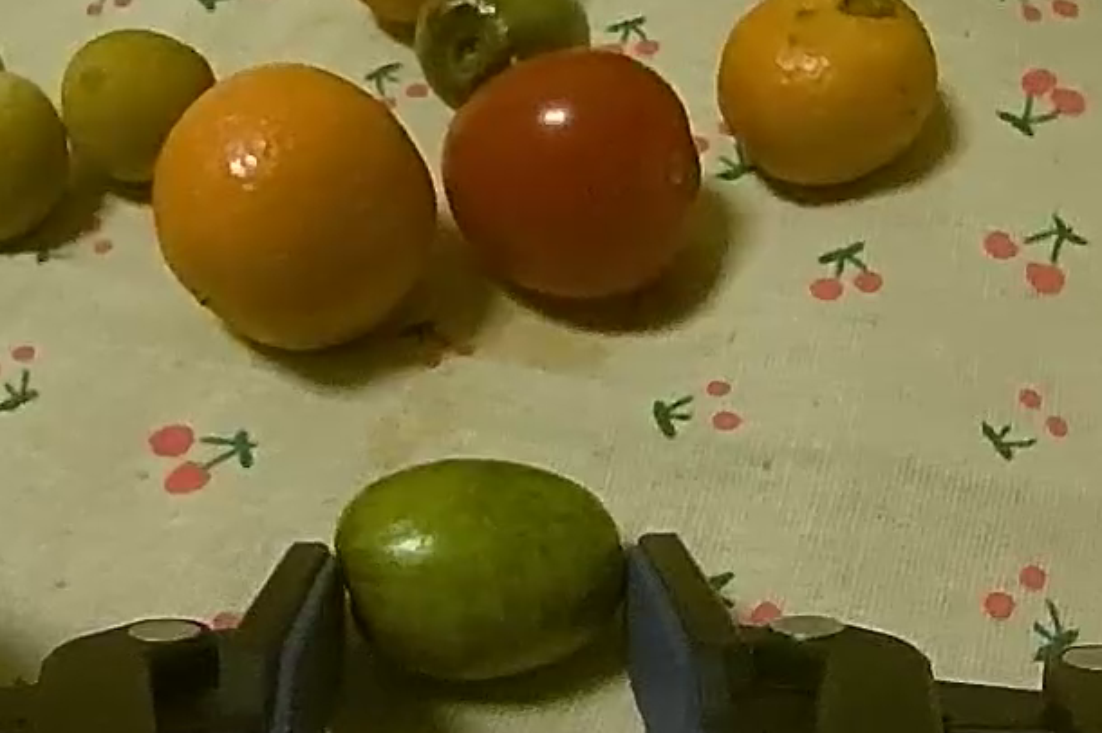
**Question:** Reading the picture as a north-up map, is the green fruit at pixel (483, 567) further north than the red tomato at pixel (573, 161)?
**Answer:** no

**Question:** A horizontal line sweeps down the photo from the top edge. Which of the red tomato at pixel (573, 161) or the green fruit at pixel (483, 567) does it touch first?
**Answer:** the red tomato

